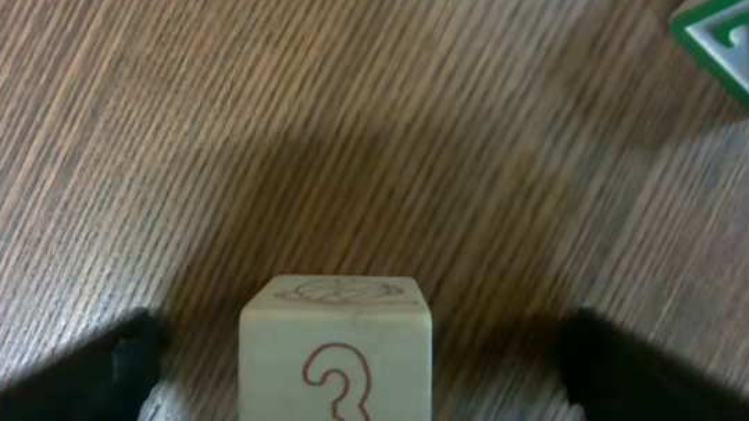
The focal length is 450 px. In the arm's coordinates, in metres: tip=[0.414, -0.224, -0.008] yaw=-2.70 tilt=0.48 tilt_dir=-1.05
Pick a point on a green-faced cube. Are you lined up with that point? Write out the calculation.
Green-faced cube: at (742, 22)
Spot straight below the gripper: (364, 331)
Gap right in the picture ~ 0.074 m
Gap up in the picture ~ 0.065 m
Picture right, in the arm's axes = (cos(yaw), sin(yaw)) = (cos(-2.70), sin(-2.70)) = (-0.904, -0.427)
Picture up, in the arm's axes = (-sin(yaw), cos(yaw)) = (0.427, -0.904)
Move = gap right * picture right + gap up * picture up = 0.074 * (-0.904, -0.427) + 0.065 * (0.427, -0.904) = (-0.039, -0.090) m
Target = tip + move = (0.414, -0.224) + (-0.039, -0.090) = (0.375, -0.314) m
Length of the move = sqrt((-0.039)**2 + (-0.090)**2) = 0.098 m
Lined up (within 0.02 m)? 0.098 >= 0.02, so no
